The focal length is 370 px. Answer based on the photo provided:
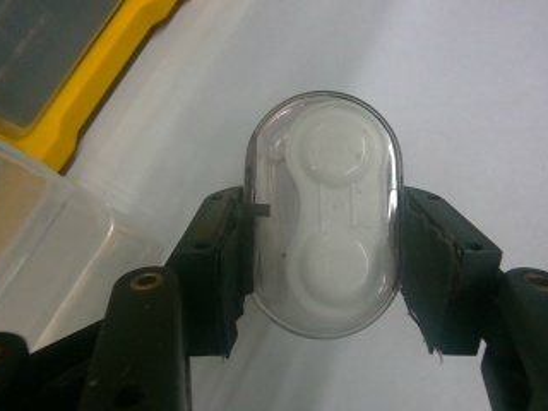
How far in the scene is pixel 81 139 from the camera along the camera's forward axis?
215 millimetres

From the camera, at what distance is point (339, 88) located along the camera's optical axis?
204 millimetres

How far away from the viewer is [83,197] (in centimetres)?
20.4

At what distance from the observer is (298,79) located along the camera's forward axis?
209 millimetres

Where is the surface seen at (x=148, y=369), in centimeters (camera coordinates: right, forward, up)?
(-1.7, 5.0, -2.2)

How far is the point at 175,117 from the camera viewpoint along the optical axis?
0.696 ft

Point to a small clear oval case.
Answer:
(322, 213)

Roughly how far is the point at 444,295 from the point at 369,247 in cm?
1.7

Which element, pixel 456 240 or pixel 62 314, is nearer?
pixel 456 240

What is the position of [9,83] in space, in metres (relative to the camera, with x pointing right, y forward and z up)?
(-0.121, 0.173, 0.056)

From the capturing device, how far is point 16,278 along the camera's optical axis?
0.640 feet

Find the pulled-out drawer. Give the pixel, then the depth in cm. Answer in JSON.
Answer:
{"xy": [0, 232], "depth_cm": 18.2}

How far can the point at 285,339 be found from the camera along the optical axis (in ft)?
0.56

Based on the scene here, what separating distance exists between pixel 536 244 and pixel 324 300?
0.14 meters

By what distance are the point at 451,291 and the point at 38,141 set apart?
0.649 feet

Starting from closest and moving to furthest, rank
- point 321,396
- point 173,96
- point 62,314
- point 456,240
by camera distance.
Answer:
1. point 456,240
2. point 321,396
3. point 62,314
4. point 173,96

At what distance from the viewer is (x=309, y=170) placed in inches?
3.21

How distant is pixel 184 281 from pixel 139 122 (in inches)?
6.48

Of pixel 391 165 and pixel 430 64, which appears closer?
pixel 391 165
